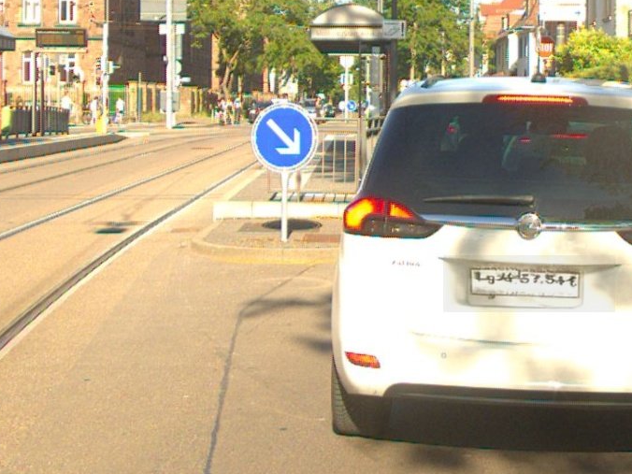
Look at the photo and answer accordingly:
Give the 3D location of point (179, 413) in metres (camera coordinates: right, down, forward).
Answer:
(-0.67, 0.82, 7.64)

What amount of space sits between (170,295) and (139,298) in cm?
29

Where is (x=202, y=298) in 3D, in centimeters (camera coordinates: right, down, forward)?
(-87, 45, 1196)

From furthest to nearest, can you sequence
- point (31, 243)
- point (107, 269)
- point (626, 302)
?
point (31, 243), point (107, 269), point (626, 302)

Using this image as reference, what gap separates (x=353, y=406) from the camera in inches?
266

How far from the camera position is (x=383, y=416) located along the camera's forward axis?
637cm

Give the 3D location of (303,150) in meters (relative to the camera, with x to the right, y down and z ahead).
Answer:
(-0.12, -0.83, 15.11)

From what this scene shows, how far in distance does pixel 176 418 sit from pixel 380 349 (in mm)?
1582

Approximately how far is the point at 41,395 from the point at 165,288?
4.39 m

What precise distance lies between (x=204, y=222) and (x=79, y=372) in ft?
33.9

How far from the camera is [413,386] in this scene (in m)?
6.32

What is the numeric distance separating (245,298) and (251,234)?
3648mm

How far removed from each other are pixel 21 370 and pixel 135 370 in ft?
2.12

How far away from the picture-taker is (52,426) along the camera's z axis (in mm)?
7385

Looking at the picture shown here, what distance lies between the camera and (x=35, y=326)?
10597mm

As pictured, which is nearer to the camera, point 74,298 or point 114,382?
point 114,382

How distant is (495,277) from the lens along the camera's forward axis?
6.23 m

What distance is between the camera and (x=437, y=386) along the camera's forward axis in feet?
20.6

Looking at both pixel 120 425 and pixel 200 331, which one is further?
pixel 200 331

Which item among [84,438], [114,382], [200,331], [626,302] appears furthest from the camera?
[200,331]

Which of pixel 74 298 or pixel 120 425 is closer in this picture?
pixel 120 425

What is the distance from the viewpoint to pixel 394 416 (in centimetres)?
632

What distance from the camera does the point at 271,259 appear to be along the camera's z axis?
48.5ft
